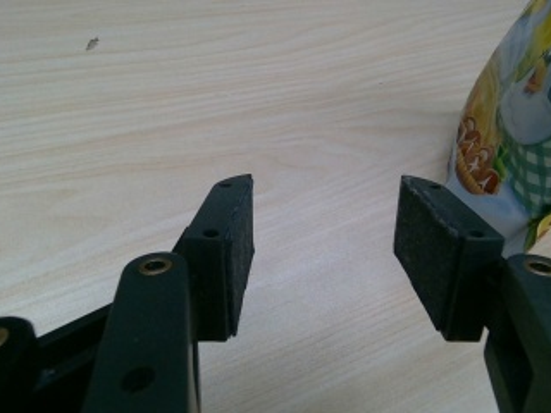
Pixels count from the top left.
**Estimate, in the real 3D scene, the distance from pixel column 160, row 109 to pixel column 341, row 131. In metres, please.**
0.10

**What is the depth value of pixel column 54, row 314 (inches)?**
6

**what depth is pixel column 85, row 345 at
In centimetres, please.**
7

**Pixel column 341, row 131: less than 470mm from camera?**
Yes.

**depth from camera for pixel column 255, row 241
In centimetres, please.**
17

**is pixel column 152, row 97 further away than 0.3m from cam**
No.

